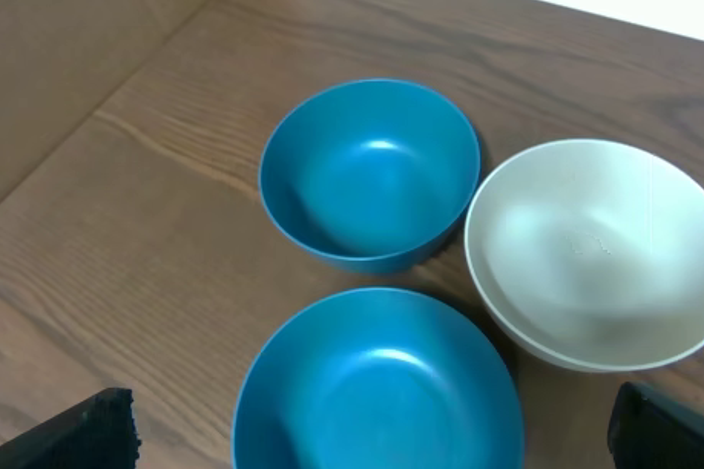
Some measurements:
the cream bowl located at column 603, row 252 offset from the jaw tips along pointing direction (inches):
10.7
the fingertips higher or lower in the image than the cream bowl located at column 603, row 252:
lower
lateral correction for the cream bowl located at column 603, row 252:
right
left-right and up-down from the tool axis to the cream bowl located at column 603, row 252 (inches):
right by 7.4, then down by 4.3
